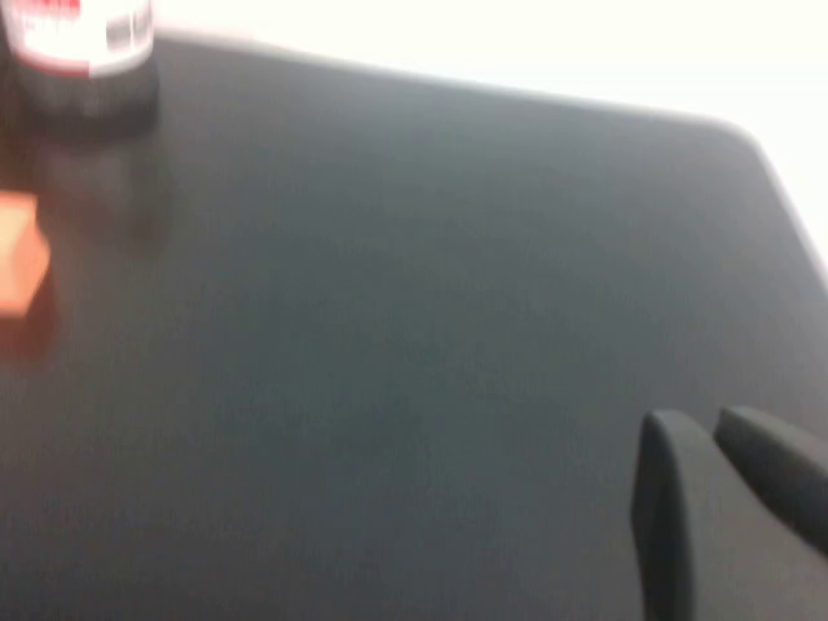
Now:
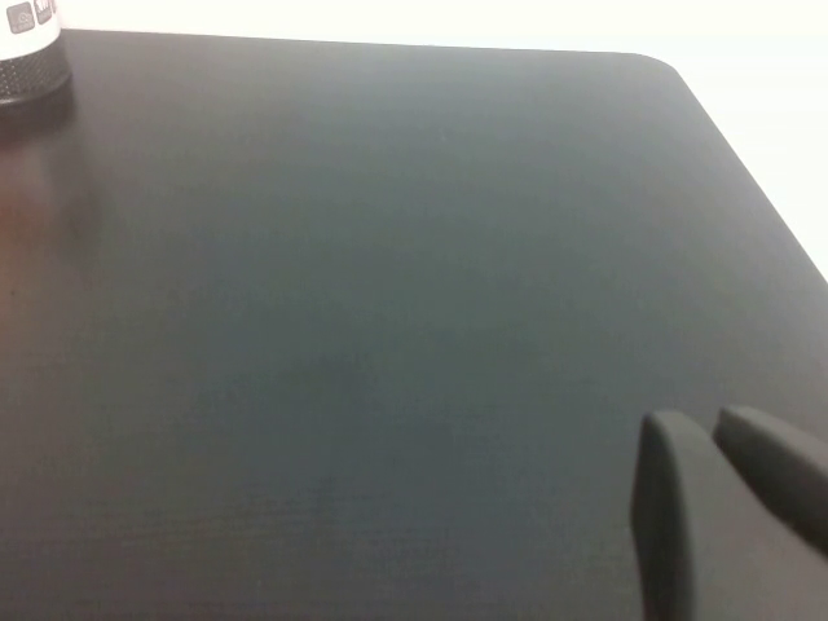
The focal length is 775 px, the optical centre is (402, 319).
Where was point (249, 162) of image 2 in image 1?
[321, 209]
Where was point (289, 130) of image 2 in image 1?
[363, 177]
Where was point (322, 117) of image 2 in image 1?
[397, 165]
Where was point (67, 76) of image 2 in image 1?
[155, 93]
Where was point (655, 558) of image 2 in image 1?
on the gripper
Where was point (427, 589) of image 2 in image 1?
out of view
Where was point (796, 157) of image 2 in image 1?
out of view
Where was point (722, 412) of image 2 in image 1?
on the gripper
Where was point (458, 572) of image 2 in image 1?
out of view
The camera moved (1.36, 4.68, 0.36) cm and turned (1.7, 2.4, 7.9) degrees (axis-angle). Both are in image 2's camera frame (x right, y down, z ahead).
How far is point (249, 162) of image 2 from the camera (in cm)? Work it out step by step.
In image 1: (321, 209)
Lens distortion: small
Corrected for the turn = (321, 209) rotated by (-1.7, -2.4, -7.9) degrees = (276, 246)
Parallax in y = 246 − 162 = 84 px
Pixels from centre = 246 − 319 = -73 px
Depth = (focal length × move down − pixels from centre × move ahead) / parallax = (775 × 4.68 − (-73) × 0.36) / 84 = (3627 − (-26.28)) / 84 = 3653.28 / 84 = 43.5 cm
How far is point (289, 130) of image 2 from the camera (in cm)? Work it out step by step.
In image 1: (363, 177)
Lens distortion: small
Corrected for the turn = (363, 177) rotated by (-1.7, -2.4, -7.9) degrees = (313, 209)
Parallax in y = 209 − 130 = 79 px
Pixels from centre = 209 − 319 = -110 px
Depth = (focal length × move down − pixels from centre × move ahead) / parallax = (775 × 4.68 − (-110) × 0.36) / 79 = (3627 − (-39.6)) / 79 = 3666.6 / 79 = 46.4 cm
